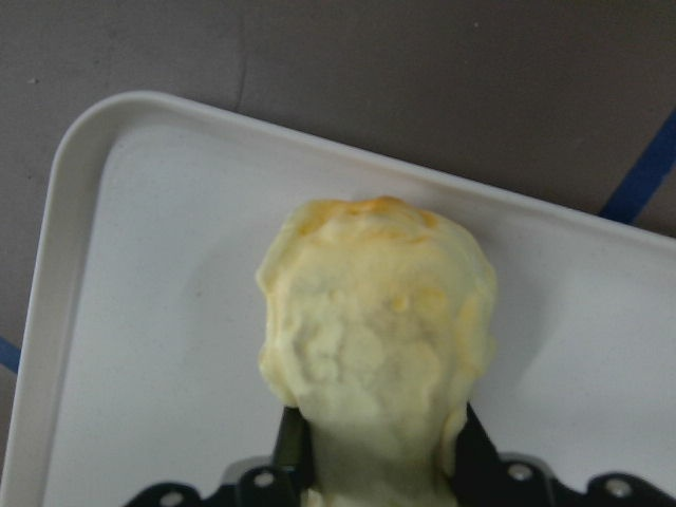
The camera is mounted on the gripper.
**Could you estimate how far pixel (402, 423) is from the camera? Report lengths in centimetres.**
12.0 centimetres

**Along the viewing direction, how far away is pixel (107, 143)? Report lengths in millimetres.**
166 millimetres

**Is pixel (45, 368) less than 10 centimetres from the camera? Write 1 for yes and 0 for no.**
0

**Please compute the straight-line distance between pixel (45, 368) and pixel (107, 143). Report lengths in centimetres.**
8.6 centimetres

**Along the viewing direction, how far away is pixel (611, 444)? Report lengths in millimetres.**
158 millimetres

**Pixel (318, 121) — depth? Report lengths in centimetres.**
15.8 centimetres

